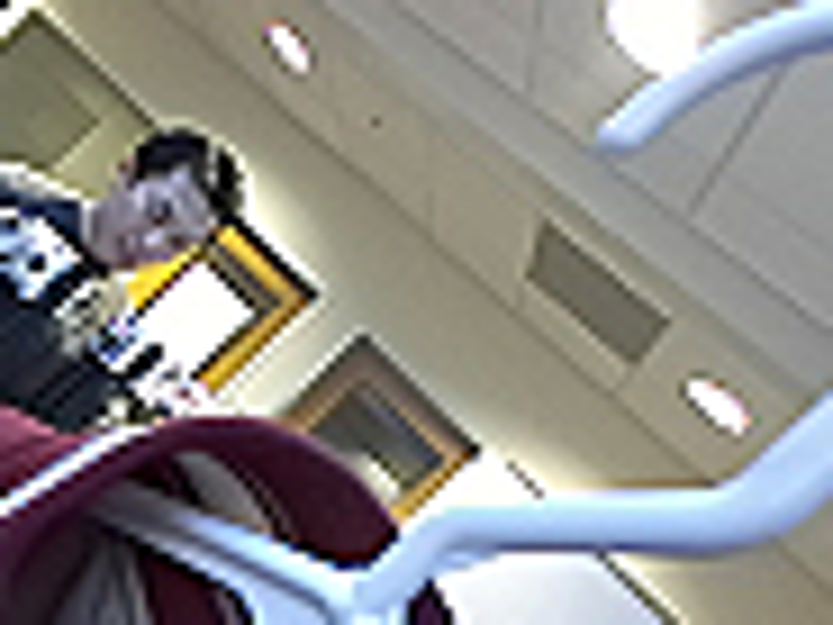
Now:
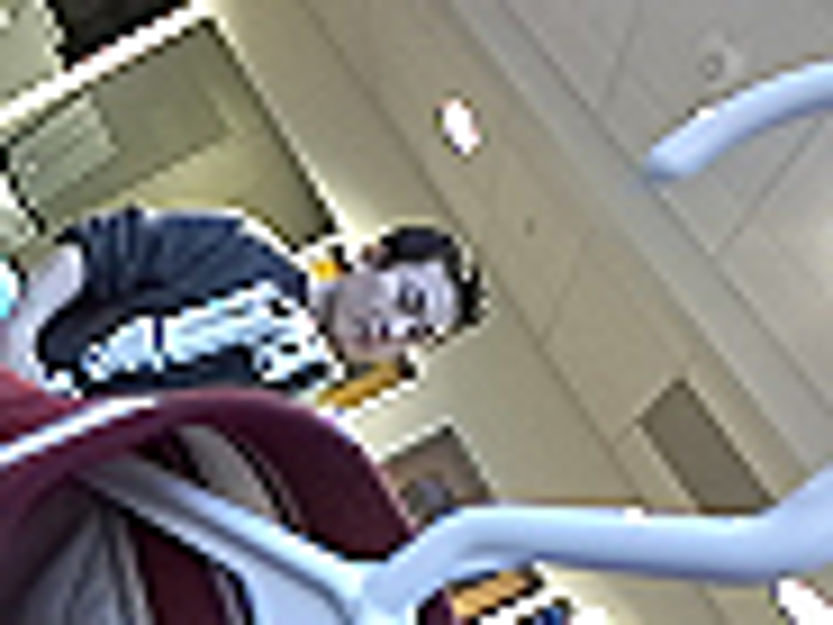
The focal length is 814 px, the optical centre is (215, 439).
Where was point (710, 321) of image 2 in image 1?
[548, 166]
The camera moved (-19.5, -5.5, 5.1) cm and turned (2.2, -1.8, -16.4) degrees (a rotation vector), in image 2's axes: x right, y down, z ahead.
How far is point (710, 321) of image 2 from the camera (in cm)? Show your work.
In image 1: (548, 166)
Lens distortion: small
Without the rotation = (548, 166) rotated by (-2.2, 1.8, 16.4) degrees = (634, 305)
Shift in x = 634 − 710 = -76 px
Pixels from centre = 634 − 215 = 419 px
Depth = (focal length × move right − pixels from centre × move ahead) / shift = (814 × (-19.5) − 419 × 5.1) / (-76) = (-15873 − 2136.9) / (-76) = -18009.9 / (-76) = 237.0 cm
